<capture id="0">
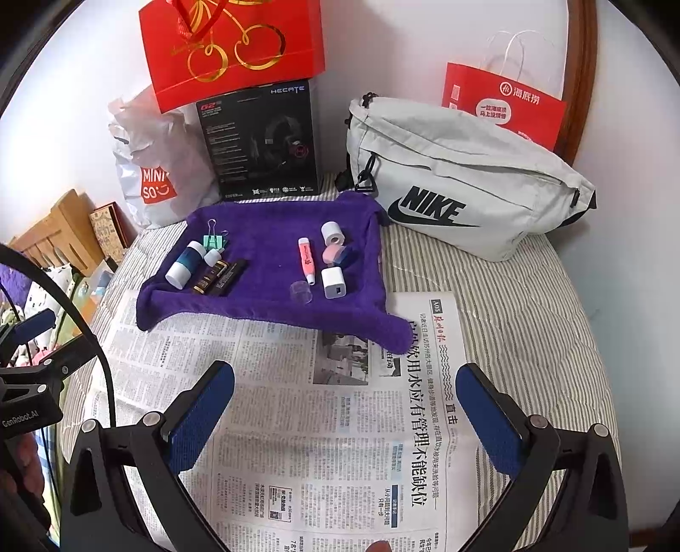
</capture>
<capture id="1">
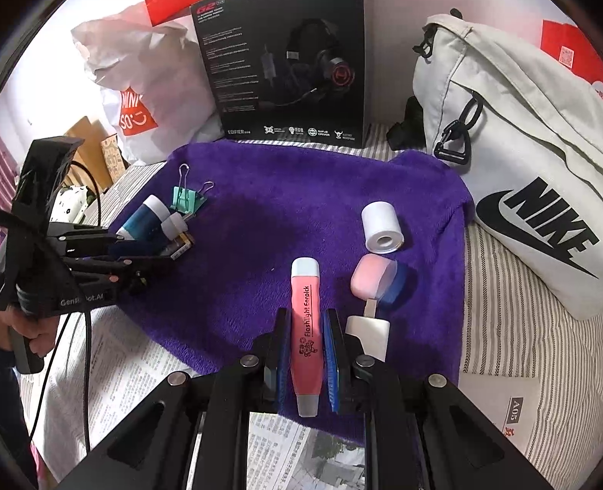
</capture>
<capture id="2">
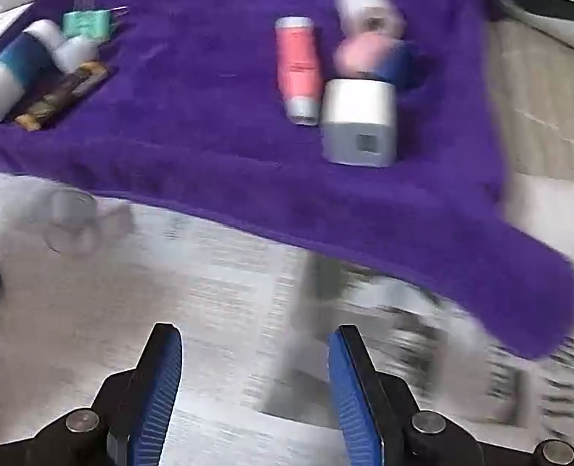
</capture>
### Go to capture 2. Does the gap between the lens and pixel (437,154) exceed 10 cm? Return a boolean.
True

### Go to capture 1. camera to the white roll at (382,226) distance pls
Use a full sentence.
The white roll at (382,226) is at a depth of 16 cm.

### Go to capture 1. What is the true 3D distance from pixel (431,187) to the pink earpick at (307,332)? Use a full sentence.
As the crow flies, pixel (431,187) to the pink earpick at (307,332) is 16 cm.

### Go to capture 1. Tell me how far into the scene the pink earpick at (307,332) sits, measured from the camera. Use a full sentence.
From where the picture was taken, the pink earpick at (307,332) is about 11 cm away.

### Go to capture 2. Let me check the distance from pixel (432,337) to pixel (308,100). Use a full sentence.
Pixel (308,100) lies at a distance from pixel (432,337) of about 12 cm.

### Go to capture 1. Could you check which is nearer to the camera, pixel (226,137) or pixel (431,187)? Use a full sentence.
Of pixel (226,137) and pixel (431,187), the camera is closer to pixel (431,187).

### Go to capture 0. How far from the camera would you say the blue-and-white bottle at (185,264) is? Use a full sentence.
The estimated depth of the blue-and-white bottle at (185,264) from the camera is 34 cm.

